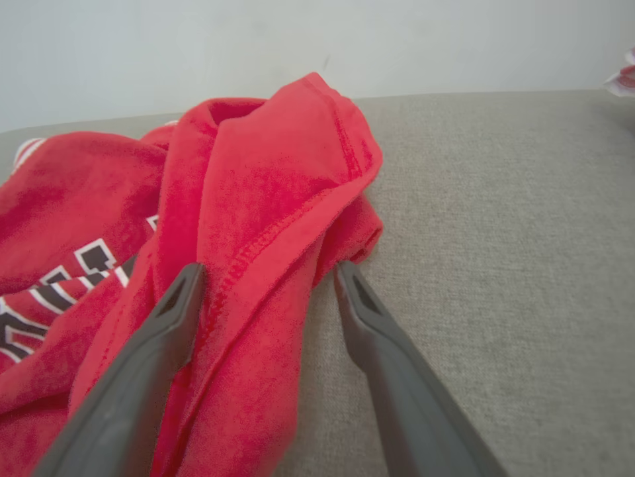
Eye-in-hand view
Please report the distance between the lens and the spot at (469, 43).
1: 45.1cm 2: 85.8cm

1

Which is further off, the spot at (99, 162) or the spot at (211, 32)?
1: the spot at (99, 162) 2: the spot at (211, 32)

2

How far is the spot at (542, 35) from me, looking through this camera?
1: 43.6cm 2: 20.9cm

1

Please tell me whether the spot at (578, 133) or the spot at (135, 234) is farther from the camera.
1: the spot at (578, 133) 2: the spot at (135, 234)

1

